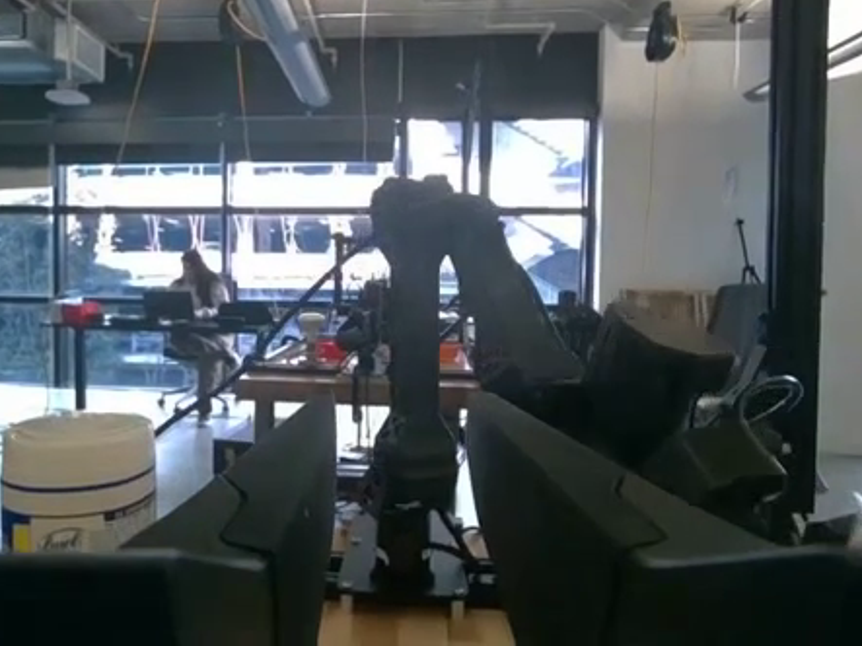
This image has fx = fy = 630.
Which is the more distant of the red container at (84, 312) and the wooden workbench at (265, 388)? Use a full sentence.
Given the red container at (84, 312) and the wooden workbench at (265, 388), the farther one from the lens is the red container.
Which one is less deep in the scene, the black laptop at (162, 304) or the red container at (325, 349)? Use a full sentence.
Checking the black laptop at (162, 304) against the red container at (325, 349), the one with less depth is the red container.
